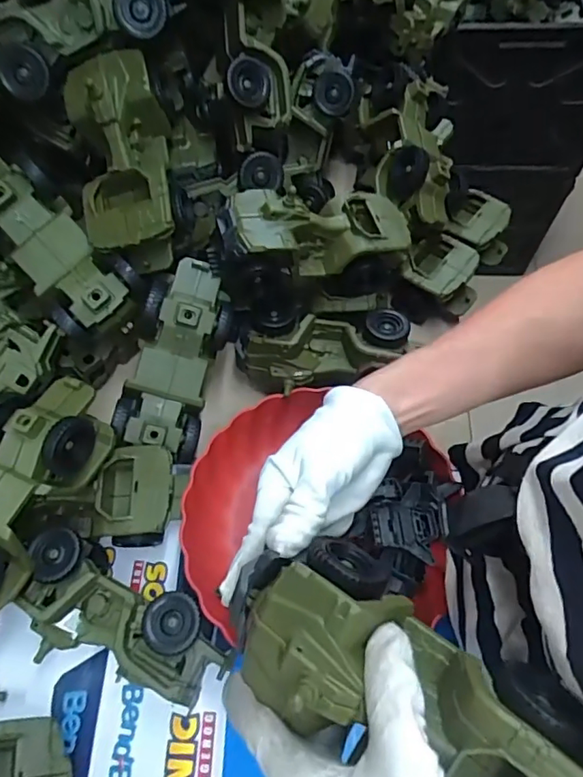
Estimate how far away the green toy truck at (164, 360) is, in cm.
51.1
